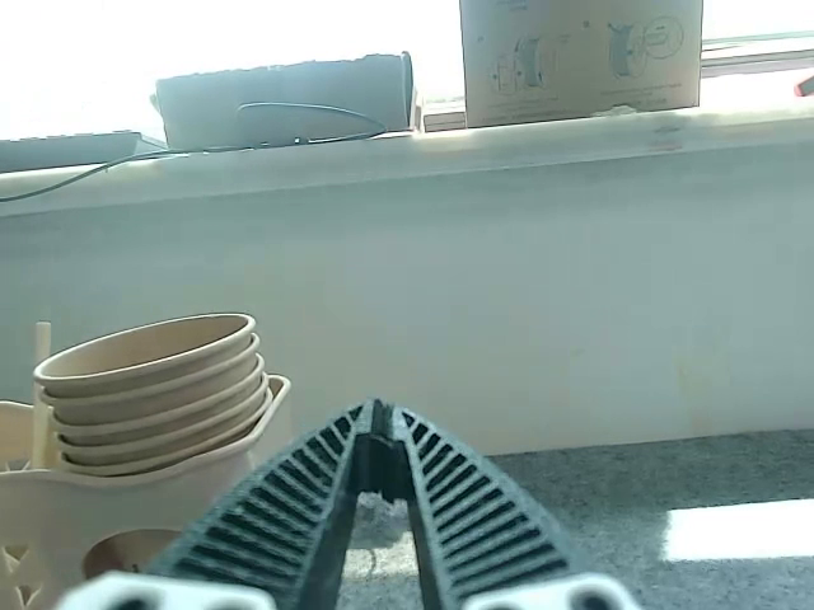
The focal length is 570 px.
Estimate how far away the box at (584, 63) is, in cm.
45.3
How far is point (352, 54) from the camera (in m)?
0.406
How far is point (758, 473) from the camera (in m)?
0.439
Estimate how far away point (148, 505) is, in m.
0.188
